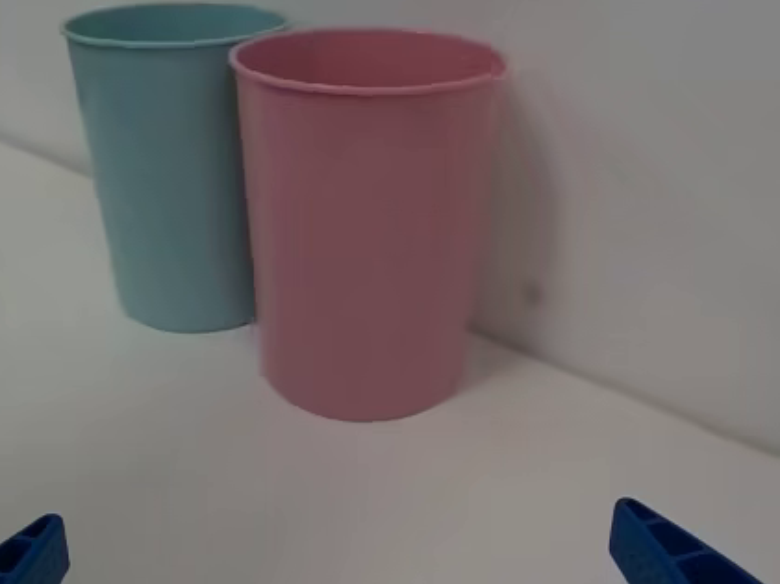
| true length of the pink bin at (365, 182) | 26cm |
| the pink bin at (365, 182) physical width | 14cm |
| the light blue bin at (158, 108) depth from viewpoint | 47cm |
